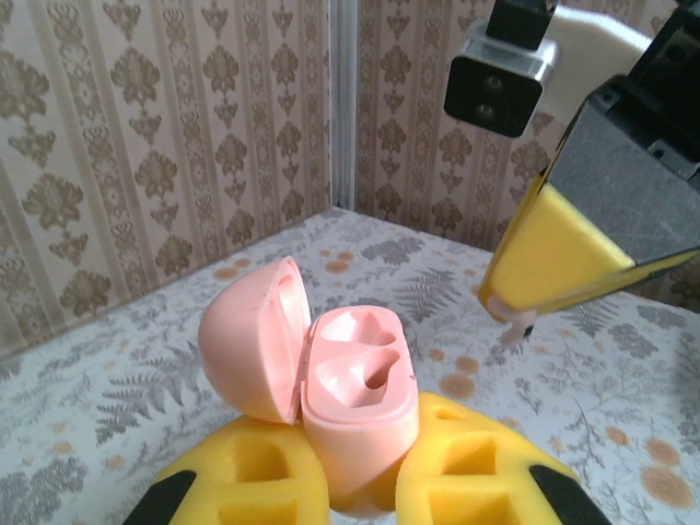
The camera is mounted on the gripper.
ok so the spot at x=435, y=349 and the spot at x=173, y=506, which one is further away from the camera in this shot
the spot at x=435, y=349
ok so the spot at x=206, y=22 and the spot at x=387, y=405, which one is further away from the camera in this shot
the spot at x=206, y=22
ok so the pink charging case seen at x=356, y=383 and the spot at x=272, y=189, which one is further away from the camera in this shot
the spot at x=272, y=189
Depth reading at the spot at x=16, y=187?
19.6 inches
How far does the camera sit from the spot at x=83, y=231?
22.5 inches
How far does the pink charging case seen at x=356, y=383 sit from the spot at x=83, y=231?
24.3 inches
